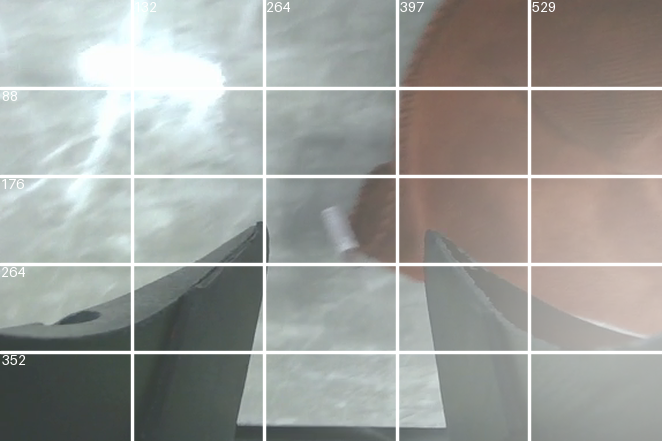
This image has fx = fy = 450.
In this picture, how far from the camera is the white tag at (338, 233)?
17.1cm.

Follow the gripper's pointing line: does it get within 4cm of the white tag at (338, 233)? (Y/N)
Y.

